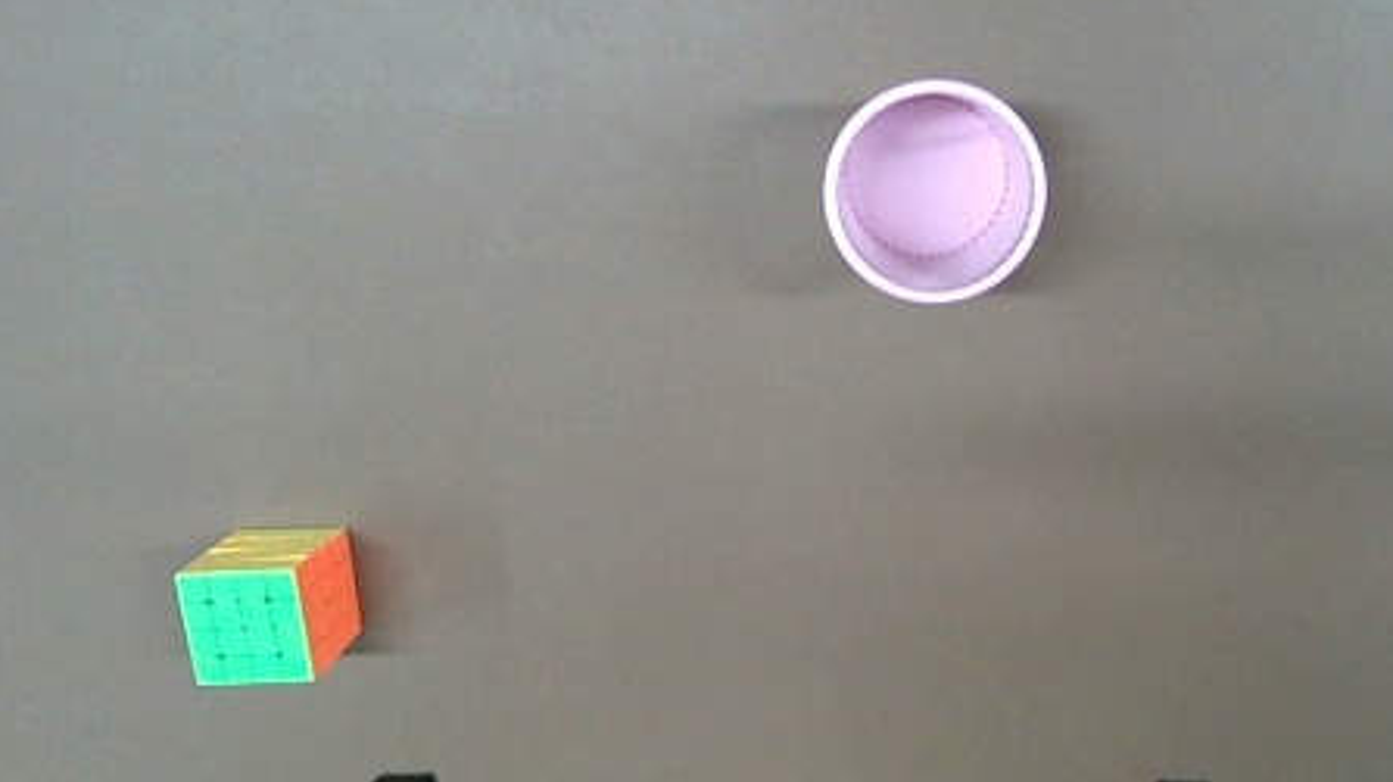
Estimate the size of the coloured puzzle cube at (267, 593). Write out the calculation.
Physical size ≈ 7.8 cm
Edge pixels: (264, 529), (272, 682)
Size in the image = √((272 - 264)² + (682 - 529)²) = 153 px
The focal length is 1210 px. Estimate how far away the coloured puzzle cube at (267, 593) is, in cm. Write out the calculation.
Depth = focal length × physical size / size in the image = 1210 × 7.8 / 153 = 61.7 cm
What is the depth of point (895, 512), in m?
0.619
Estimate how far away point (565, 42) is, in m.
0.565
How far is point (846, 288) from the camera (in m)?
0.591
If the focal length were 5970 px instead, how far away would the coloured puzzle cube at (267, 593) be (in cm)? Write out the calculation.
Depth = focal length × physical size / size in the image = 5970 × 7.8 / 153 = 304.4 cm
